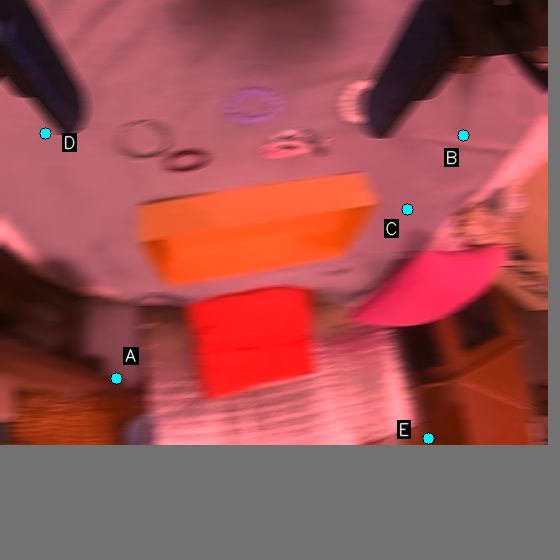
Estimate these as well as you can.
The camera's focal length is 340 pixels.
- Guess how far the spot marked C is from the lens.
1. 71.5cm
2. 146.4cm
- 1
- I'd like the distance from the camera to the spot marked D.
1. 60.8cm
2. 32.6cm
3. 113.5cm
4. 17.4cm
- 2
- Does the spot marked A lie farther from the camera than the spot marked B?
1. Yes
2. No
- 1
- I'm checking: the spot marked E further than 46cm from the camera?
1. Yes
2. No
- 1
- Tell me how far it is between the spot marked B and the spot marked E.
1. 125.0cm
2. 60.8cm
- 1
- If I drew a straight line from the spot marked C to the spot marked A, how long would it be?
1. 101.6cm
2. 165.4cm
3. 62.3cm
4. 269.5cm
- 1
